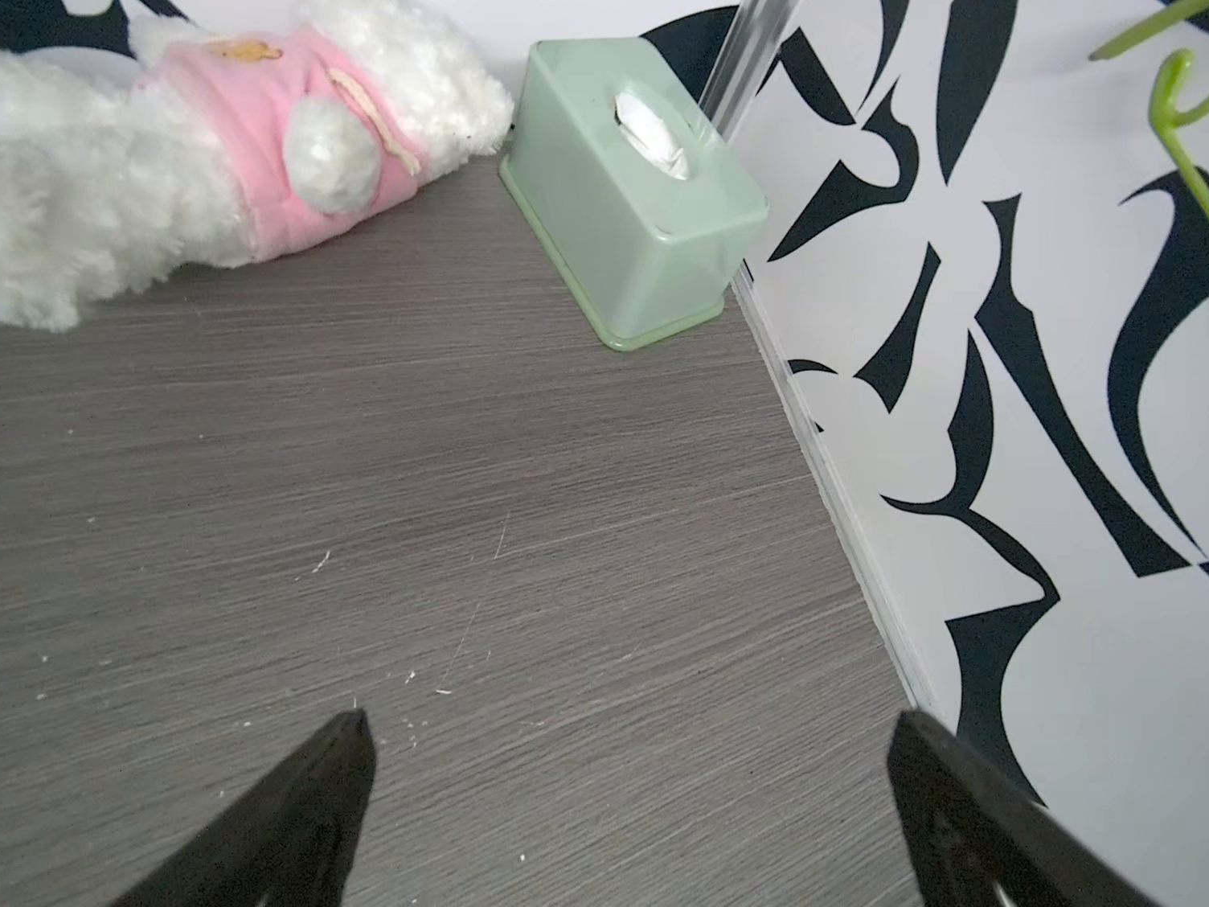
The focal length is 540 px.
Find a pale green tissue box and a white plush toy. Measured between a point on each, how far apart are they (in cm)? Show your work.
Pale green tissue box: at (641, 235), depth ≈ 33.7 cm
White plush toy: at (73, 185), depth ≈ 20.9 cm
Difference in the image plane ≈ 22.1 cm
Depth difference = 33.7 − 20.9 = 12.8 cm
Distance = √(difference in the image plane² + depth difference²) = √(22.1² + 12.8²) = 25.5 cm
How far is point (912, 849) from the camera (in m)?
0.09
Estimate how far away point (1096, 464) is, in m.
0.32
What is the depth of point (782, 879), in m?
0.28
